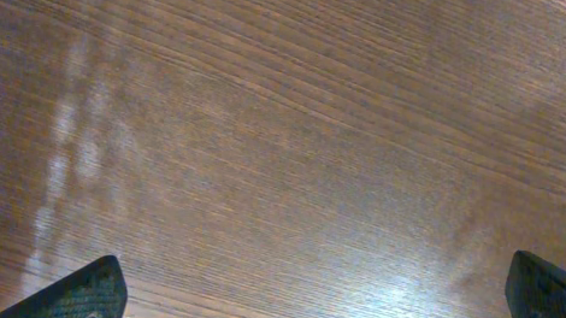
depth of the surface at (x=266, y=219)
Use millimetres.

253 mm.

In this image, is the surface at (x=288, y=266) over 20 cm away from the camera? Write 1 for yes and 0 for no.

1

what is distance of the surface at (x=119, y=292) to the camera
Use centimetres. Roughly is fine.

Approximately 10 cm.

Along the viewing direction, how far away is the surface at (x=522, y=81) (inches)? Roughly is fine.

Roughly 8 in from the viewpoint.

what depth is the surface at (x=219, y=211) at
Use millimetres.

Its depth is about 254 mm.

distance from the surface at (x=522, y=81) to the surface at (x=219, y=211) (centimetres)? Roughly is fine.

~20 cm

